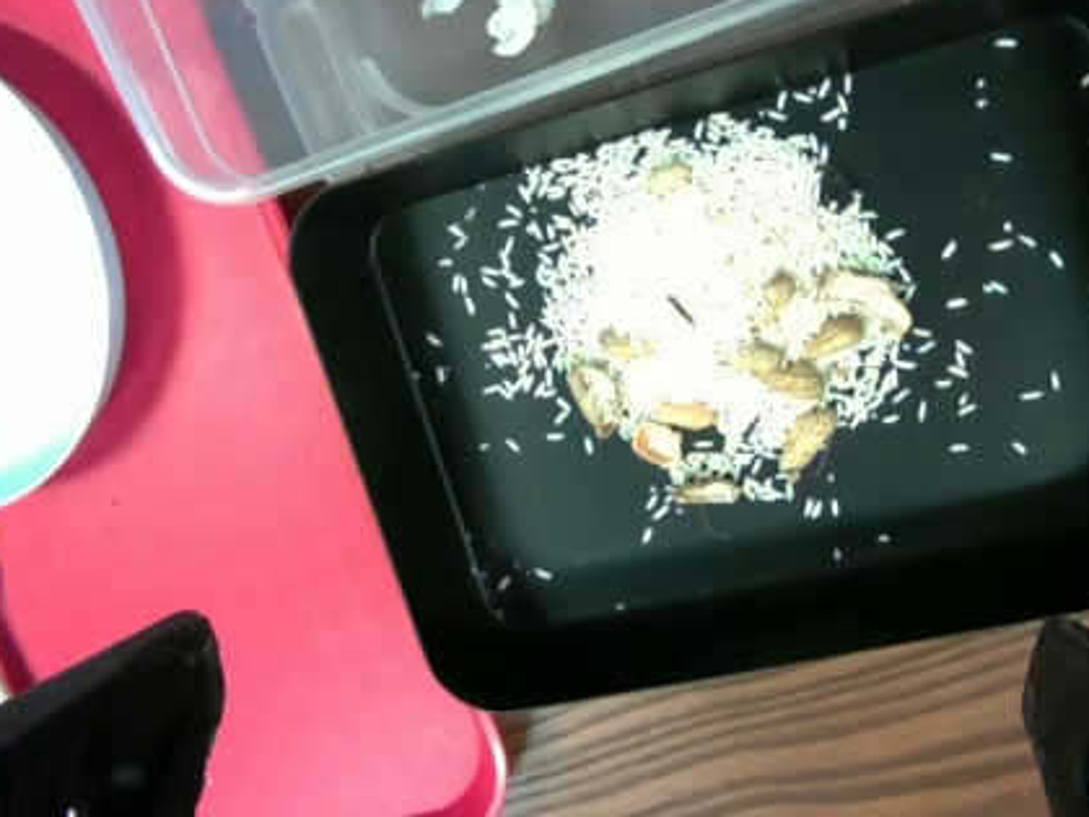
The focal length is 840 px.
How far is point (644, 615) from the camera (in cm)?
31.2
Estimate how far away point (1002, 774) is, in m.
0.307
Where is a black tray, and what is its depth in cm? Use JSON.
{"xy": [989, 535], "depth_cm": 28.9}
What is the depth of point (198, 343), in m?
0.317
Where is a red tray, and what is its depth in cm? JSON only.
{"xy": [200, 514], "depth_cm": 33.2}
